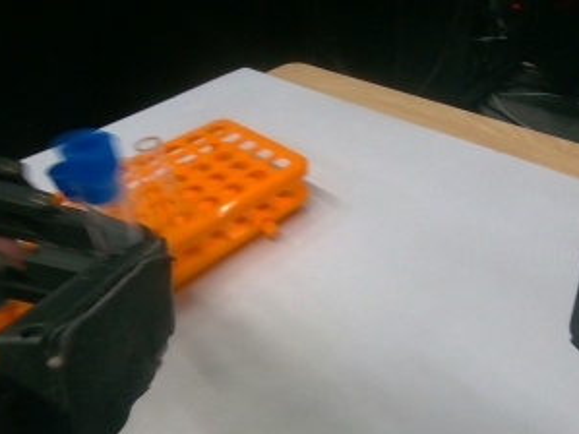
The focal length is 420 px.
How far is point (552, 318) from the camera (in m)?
0.265
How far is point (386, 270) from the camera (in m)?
0.306
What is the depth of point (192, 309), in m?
0.292
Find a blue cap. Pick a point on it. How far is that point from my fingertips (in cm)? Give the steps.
Where the fingertips would meet: at (361, 256), depth: about 11.2 cm
Blue cap: at (86, 175), depth: about 12.5 cm
Forward = object depth - fingertip depth = 12.5 - 11.2 = 1.3 cm
Right of the fingertips: about -8.1 cm
Down from the fingertips: about -2.3 cm
Straight-line distance = sqrt(forward^2 + right^2 + down^2) = sqrt(1.3^2 + (-8.1)^2 + (-2.3)^2) = 8.5 cm
